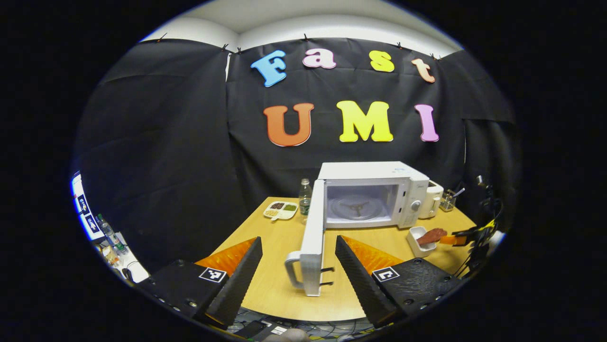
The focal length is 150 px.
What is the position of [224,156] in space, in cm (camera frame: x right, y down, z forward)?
(-46.4, -11.5, 82.6)

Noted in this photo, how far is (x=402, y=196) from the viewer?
1.487ft

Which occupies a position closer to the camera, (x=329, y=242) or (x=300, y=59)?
(x=329, y=242)

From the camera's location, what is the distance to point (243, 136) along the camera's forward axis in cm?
86.3

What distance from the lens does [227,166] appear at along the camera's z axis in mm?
853

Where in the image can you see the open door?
(312, 238)

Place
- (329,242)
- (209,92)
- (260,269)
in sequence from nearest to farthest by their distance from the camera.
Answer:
1. (260,269)
2. (329,242)
3. (209,92)

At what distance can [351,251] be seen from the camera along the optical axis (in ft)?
0.356

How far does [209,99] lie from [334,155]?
33.30 inches

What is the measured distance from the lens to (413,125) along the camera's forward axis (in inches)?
29.12

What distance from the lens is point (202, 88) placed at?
23.43 inches

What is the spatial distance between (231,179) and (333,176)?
669 mm

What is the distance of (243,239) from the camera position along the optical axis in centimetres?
50.5

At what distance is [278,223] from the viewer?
62.0 centimetres

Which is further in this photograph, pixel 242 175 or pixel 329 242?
pixel 242 175

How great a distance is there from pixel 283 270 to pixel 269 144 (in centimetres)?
75.6

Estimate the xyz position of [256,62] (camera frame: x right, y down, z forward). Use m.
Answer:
(-0.310, -0.871, 0.741)

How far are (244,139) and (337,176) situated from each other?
2.139ft
